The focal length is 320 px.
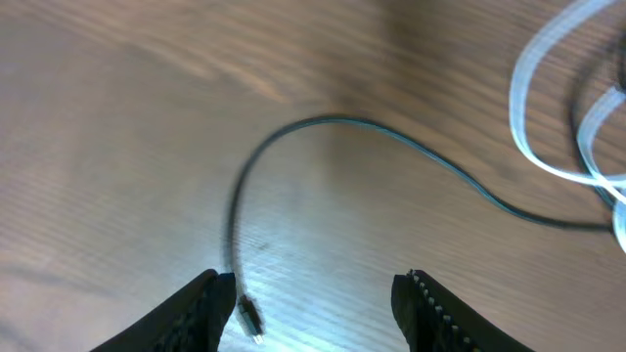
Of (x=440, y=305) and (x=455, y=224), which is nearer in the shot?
(x=440, y=305)

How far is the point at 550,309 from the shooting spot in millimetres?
233

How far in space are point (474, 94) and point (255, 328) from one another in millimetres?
240

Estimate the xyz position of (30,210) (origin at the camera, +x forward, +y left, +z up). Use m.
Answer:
(0.241, 0.219, -0.026)

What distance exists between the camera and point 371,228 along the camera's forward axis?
23.7 cm

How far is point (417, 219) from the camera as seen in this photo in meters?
0.236

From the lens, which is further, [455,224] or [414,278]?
[455,224]

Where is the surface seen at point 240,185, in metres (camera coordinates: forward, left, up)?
(0.239, 0.057, -0.006)

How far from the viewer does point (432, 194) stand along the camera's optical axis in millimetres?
236

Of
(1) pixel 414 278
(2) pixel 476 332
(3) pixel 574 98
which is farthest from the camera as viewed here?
(3) pixel 574 98

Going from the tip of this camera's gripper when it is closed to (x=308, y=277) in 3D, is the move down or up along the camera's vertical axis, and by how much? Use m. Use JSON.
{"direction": "down", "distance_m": 0.041}

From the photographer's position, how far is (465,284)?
235 mm

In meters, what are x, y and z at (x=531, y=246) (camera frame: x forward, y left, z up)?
(0.234, -0.160, -0.052)

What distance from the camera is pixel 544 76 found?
0.235 m

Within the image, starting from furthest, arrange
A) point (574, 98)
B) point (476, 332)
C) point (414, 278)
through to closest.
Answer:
point (574, 98), point (414, 278), point (476, 332)

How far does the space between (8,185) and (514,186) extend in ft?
1.262

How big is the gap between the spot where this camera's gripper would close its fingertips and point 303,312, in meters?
0.157

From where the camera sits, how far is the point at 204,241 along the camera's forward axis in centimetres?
23.9

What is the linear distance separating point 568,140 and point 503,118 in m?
0.051

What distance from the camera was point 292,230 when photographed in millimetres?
238

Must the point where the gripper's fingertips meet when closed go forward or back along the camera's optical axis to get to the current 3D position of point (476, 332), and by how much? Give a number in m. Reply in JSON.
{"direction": "back", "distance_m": 0.037}

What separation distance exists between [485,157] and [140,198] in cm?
26.2

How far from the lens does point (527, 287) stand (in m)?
0.234

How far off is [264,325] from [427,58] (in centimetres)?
23.5

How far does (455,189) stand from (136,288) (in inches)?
9.91

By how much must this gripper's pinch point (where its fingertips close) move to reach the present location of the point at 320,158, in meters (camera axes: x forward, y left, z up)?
(0.143, -0.004, 0.047)
